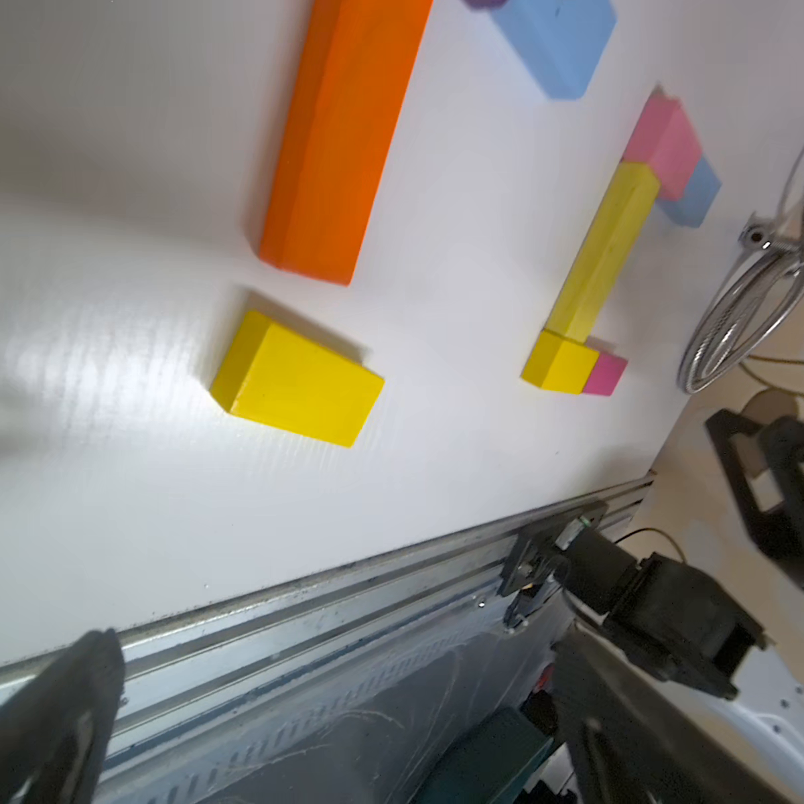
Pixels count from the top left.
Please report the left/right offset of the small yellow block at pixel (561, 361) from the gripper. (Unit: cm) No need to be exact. 13 centimeters right
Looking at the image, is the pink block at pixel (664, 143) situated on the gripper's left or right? right
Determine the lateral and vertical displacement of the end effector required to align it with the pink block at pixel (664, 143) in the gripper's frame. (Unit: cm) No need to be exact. 17 centimeters right, 9 centimeters up
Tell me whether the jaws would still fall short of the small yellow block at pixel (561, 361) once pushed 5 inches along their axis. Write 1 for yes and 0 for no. 1
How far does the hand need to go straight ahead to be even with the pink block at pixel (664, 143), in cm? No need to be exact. about 20 centimeters
